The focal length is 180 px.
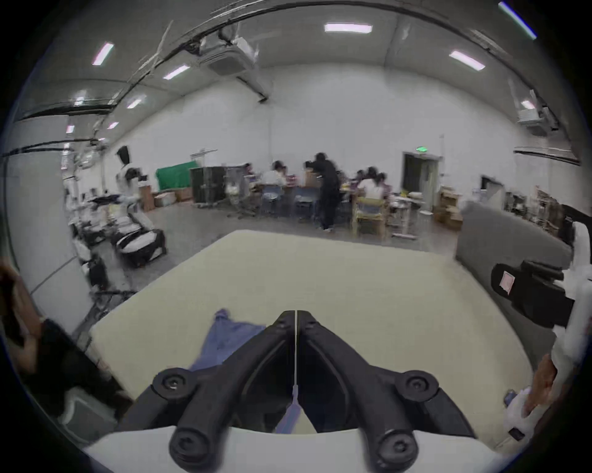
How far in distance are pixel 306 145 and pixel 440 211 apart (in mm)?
4904

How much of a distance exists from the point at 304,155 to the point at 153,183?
7.80m

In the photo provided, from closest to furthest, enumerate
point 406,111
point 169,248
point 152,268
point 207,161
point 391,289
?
1. point 391,289
2. point 152,268
3. point 169,248
4. point 406,111
5. point 207,161

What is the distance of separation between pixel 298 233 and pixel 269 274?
2128 millimetres

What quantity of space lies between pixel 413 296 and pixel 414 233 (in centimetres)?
330.7

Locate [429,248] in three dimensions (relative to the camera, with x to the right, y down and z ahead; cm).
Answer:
(233.3, 19.9, 250.7)

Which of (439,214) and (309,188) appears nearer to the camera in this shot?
(309,188)

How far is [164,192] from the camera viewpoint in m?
6.31

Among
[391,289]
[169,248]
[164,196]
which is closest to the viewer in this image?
[391,289]

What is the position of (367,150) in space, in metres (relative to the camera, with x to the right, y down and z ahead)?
(2.343, -2.854, 4.992)

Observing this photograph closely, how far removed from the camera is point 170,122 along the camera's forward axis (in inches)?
240.38

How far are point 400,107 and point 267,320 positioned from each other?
689.1cm

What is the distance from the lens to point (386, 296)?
74.0cm

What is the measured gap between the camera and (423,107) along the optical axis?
12.658ft

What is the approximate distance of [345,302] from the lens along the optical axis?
71.1cm

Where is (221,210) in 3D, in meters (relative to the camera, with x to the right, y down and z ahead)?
(-2.122, -0.767, 4.668)

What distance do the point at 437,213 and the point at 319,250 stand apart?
5464mm

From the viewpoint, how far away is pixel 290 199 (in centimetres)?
355.5

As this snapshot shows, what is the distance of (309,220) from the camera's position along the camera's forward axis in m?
3.81

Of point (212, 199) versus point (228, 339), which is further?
point (212, 199)

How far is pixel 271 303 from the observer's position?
70.4 cm

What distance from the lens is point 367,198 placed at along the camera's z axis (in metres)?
2.60

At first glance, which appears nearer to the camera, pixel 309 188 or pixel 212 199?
pixel 309 188
